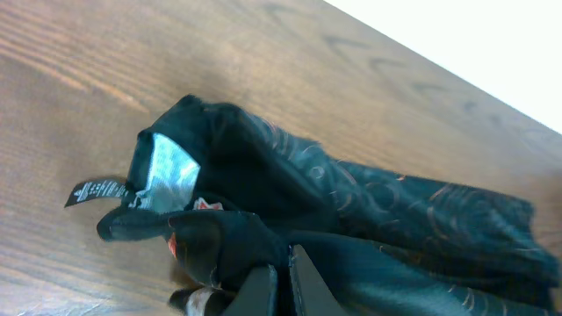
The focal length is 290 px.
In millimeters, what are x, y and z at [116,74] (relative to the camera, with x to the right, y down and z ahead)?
(-185, -94, 314)

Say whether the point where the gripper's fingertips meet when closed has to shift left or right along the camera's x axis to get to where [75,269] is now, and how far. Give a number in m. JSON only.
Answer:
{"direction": "left", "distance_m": 0.175}

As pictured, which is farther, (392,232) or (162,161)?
(392,232)

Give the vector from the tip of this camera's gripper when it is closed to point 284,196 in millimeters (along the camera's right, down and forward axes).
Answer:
(3, 9, 228)

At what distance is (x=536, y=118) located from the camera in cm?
70.4

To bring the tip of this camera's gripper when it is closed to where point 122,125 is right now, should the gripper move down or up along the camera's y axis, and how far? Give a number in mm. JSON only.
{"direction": "up", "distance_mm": 68}

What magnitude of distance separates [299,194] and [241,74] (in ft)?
0.596

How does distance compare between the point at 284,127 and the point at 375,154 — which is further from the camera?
the point at 375,154

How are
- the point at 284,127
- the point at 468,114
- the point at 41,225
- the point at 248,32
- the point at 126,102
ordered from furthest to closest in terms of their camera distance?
the point at 468,114, the point at 248,32, the point at 284,127, the point at 126,102, the point at 41,225

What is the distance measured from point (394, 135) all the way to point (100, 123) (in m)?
0.409

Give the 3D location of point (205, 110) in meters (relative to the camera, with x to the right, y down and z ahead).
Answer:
(-0.087, -0.055, 0.321)

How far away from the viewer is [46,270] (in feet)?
0.756

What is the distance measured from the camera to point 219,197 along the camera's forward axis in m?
0.305

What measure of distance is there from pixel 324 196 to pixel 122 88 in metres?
0.262

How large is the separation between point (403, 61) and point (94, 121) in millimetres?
528

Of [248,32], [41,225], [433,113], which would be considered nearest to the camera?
[41,225]

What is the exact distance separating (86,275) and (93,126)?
0.461ft

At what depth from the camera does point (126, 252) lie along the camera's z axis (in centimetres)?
25.8

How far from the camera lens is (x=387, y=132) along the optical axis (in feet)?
1.512

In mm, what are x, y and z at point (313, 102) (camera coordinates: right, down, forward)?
(45, -83, 420)

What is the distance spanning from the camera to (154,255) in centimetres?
26.6

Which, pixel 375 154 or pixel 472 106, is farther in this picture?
pixel 472 106

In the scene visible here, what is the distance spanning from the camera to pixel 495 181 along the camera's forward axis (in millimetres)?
536

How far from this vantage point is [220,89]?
1.189 ft

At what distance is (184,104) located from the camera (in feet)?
1.063

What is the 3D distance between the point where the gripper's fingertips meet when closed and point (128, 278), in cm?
21.9

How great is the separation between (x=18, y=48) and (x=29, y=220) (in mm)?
176
